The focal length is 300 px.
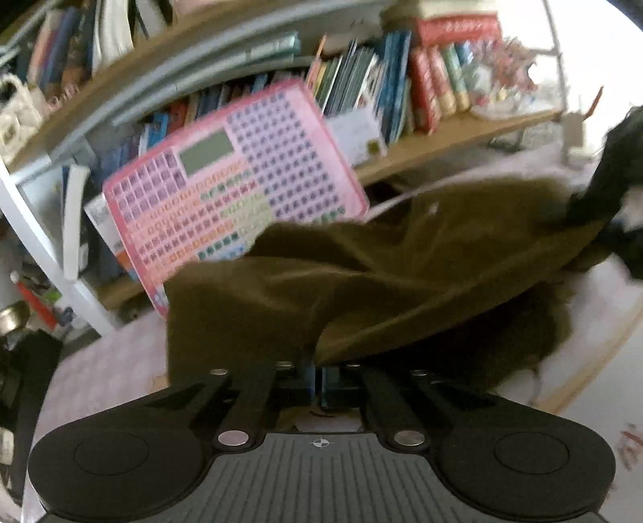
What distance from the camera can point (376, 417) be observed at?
0.068 meters

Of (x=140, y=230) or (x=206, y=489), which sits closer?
(x=206, y=489)

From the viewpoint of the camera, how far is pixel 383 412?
0.070 m

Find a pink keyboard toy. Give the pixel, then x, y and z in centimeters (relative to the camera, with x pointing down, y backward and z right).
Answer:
(237, 180), at (-11.9, -34.8, -10.5)

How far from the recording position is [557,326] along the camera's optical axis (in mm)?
178

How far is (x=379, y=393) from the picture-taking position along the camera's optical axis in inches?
3.16

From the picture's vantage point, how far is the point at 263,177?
0.352m

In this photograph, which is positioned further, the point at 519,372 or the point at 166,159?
the point at 166,159

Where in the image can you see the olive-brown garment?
[402, 273]

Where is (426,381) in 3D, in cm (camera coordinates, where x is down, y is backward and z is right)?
(3.2, -8.6, 3.3)

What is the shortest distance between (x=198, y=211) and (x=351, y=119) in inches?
9.43

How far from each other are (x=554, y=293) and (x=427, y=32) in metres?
0.438

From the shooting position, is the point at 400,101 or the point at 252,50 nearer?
the point at 252,50

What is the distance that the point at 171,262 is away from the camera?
349 mm

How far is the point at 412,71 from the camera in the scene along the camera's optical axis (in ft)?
1.217

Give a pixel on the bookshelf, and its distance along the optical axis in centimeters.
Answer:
(442, 140), 40.7 centimeters

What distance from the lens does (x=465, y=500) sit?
38 millimetres

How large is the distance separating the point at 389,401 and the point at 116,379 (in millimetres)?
388

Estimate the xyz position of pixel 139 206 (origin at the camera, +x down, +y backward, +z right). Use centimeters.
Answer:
(-9.3, -33.2, -23.9)

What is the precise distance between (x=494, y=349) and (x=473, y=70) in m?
0.436
